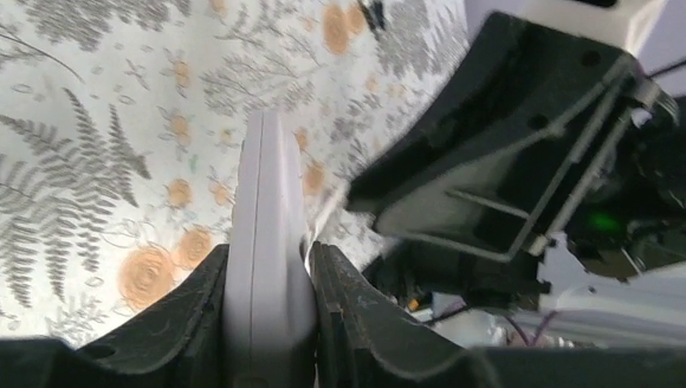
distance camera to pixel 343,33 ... 0.486 m
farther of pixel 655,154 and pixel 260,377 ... Pixel 655,154
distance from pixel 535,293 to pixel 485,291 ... 0.047 m
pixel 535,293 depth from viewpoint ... 0.512 m
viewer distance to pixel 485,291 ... 0.537 m
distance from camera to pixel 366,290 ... 0.106 m
